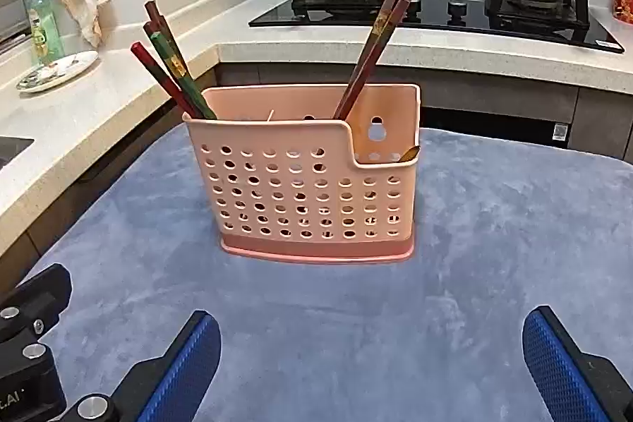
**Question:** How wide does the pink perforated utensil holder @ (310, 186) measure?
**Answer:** The breadth of the pink perforated utensil holder @ (310, 186) is about 180 mm.

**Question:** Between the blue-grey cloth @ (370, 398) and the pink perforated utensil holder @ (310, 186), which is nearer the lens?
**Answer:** Of the pink perforated utensil holder @ (310, 186) and the blue-grey cloth @ (370, 398), the one in front from the camera's view is the blue-grey cloth.

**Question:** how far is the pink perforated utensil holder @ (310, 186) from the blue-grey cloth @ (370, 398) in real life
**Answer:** The distance separating the blue-grey cloth @ (370, 398) and the pink perforated utensil holder @ (310, 186) is roughly 168 mm.

